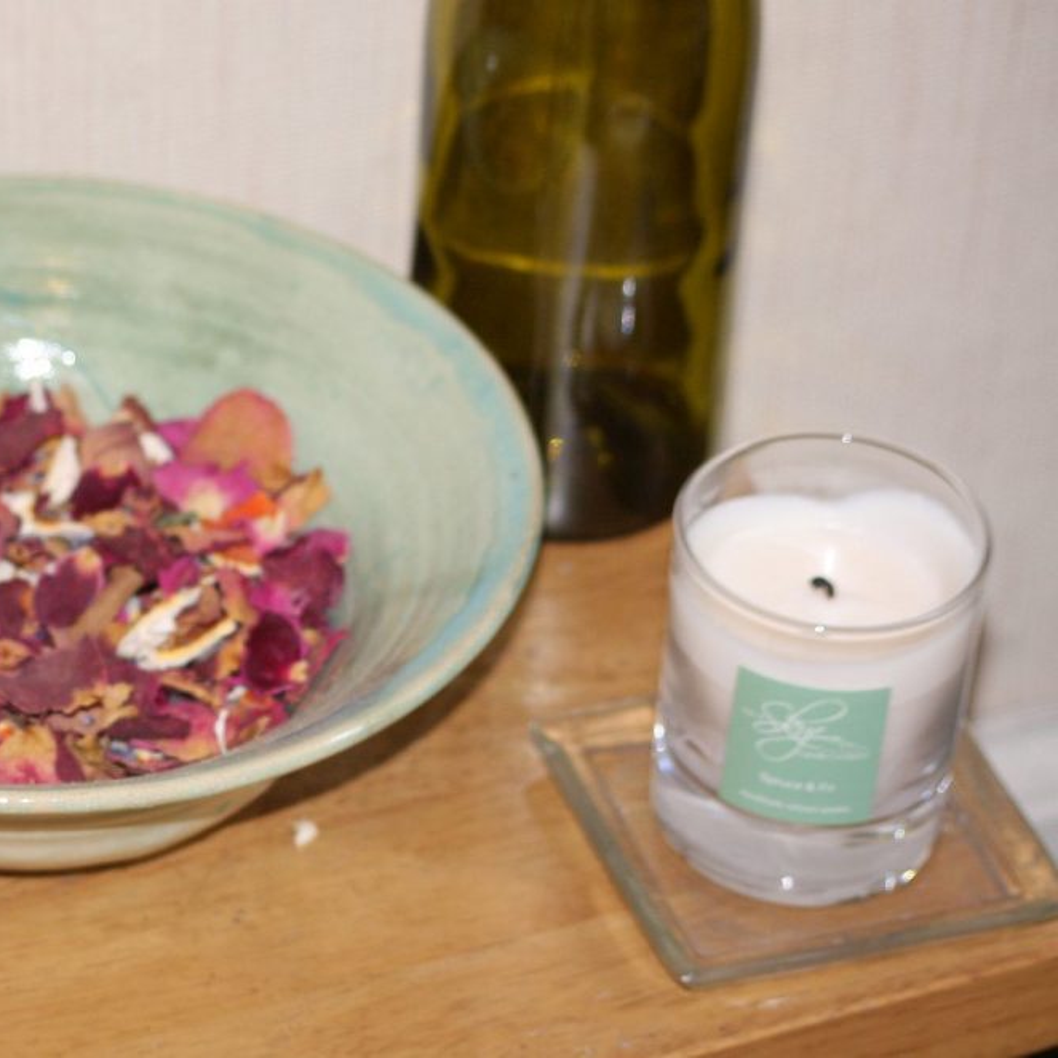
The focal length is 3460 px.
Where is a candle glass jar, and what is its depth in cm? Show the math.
Pixel: (815, 664)
Edge pixels: (783, 903), (846, 438)
Size in pixels = sqrt((846 - 783)^2 + (903 - 438)^2) = 469 px
Physical size ≈ 11.3 cm
Distance from the camera = focal length * physical size / size in pixels = 3460 * 11.3 / 469 = 83.4 cm
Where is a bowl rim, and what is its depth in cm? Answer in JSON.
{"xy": [131, 788], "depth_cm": 75.9}
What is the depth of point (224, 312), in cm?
91.1
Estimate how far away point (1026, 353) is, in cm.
115.1
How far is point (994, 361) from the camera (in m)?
1.15
